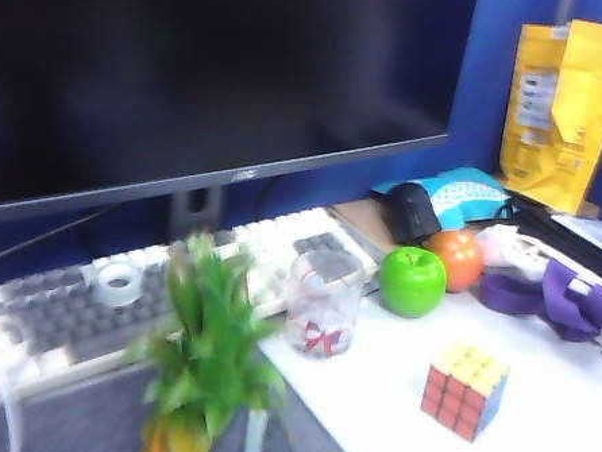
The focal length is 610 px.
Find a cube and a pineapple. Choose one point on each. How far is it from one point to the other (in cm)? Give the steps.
Cube: at (464, 383), depth ≈ 55.2 cm
Pineapple: at (213, 371), depth ≈ 36.3 cm
Gap across the image ≈ 20.7 cm
Depth gap = 55.2 − 36.3 = 18.9 cm
Distance = √(gap across the image² + depth gap²) = √(20.7² + 18.9²) = 28.0 cm
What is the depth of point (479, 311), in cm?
75.4
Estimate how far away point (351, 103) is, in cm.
68.2
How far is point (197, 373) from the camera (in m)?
0.363
